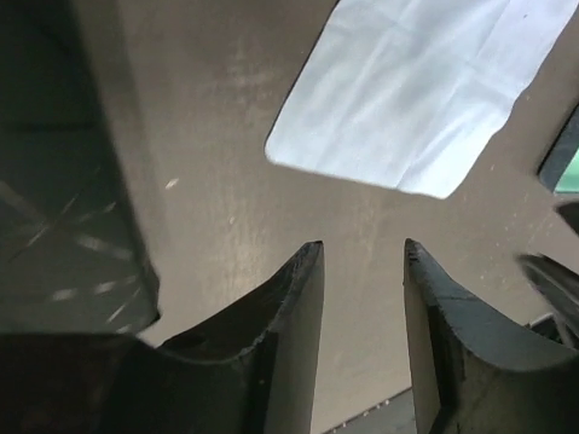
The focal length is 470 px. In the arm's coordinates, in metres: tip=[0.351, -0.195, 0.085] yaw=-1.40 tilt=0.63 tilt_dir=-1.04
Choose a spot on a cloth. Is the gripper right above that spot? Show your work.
Cloth: pixel (453, 11)
Where the gripper would land: (266, 158)
Offset right in the image ≈ 0.094 m
Offset up in the image ≈ 0.045 m
Image right, in the arm's axes = (cos(yaw), sin(yaw)) = (cos(-1.40), sin(-1.40)) = (0.170, -0.985)
Image up, in the arm's axes = (-sin(yaw), cos(yaw)) = (0.985, 0.170)
Move = offset right × image right + offset up × image up = 0.094 × (0.170, -0.985) + 0.045 × (0.985, 0.170) = (0.060, -0.085) m
New position = tip + move = (0.351, -0.195) + (0.060, -0.085) = (0.411, -0.280) m
Distance to move = √(0.060² + (-0.085)²) = 0.104 m
Lined up (within 0.02 m)? 0.104 ≥ 0.02, so no
